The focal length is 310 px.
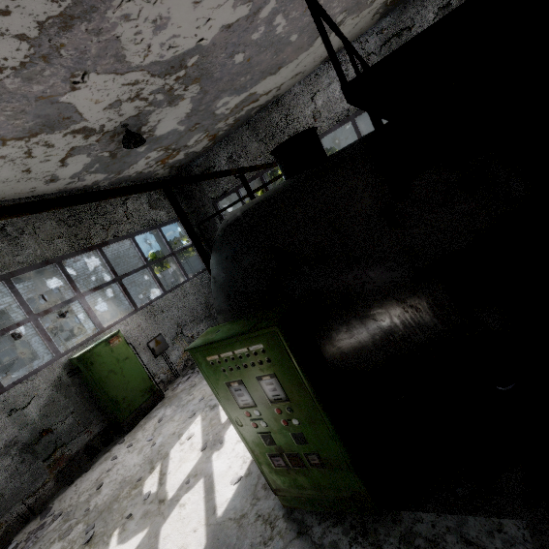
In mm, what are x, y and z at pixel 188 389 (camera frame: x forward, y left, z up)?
(9193, 2531, -3401)

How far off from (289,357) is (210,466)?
380 cm

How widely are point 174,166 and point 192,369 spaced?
26.0 feet

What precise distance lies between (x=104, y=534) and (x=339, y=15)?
11.7 meters

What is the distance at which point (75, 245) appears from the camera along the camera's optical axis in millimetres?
9336

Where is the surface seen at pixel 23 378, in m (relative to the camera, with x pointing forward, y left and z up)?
(7.46, 5.93, -2.46)

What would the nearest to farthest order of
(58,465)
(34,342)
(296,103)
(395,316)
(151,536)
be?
(395,316), (151,536), (58,465), (296,103), (34,342)

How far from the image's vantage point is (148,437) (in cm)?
763

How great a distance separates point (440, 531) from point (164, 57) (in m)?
8.07

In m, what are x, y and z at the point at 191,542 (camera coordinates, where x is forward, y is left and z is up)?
(4.20, 1.12, -3.61)

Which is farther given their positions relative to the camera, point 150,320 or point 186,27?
point 150,320

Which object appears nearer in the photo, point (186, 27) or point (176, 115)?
point (186, 27)

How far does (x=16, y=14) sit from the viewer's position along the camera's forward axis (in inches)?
150

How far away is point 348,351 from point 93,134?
756 centimetres

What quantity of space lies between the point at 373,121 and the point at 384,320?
6.17ft

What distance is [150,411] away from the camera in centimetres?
906

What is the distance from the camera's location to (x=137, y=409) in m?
8.80

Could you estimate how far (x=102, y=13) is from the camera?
4360mm

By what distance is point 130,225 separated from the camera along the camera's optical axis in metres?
11.1

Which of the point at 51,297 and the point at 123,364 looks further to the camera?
the point at 51,297

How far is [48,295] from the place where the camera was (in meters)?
33.4

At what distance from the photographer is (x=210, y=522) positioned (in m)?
4.35

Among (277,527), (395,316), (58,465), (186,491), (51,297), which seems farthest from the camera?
(51,297)
